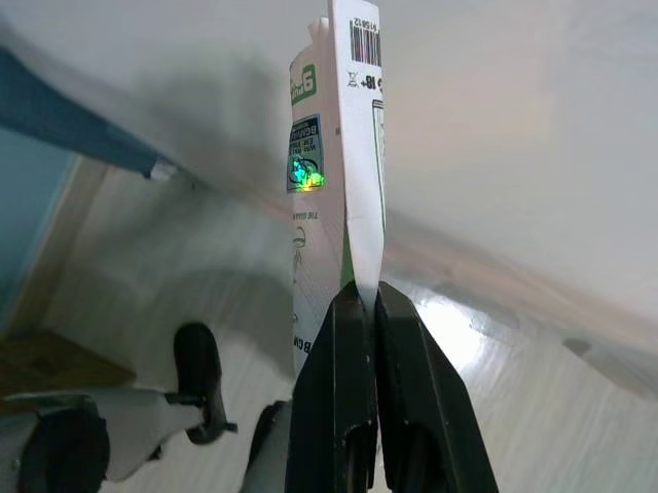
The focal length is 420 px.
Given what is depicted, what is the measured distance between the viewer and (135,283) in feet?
2.38

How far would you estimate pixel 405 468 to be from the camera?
2.67 inches

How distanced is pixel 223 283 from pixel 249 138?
1.647 ft

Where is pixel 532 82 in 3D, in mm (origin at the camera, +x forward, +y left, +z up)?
(227, -110, 87)

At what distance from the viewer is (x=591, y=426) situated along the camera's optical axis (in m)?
0.68

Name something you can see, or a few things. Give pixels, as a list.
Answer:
- flat white printed card package (339,175)

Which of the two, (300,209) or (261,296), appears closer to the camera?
(300,209)

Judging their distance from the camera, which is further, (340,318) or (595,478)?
(595,478)

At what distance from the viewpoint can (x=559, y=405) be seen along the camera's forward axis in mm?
680

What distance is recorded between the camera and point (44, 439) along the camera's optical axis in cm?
32.5

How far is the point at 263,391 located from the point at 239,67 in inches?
22.26

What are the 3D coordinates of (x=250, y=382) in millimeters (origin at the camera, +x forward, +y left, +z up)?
(687, 130, -233)

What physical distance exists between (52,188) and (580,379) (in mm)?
891

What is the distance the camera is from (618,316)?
0.22 meters

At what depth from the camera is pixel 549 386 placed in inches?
26.89

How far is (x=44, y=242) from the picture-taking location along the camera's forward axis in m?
0.68

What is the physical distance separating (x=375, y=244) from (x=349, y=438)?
0.05 metres

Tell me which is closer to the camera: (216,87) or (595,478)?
(216,87)
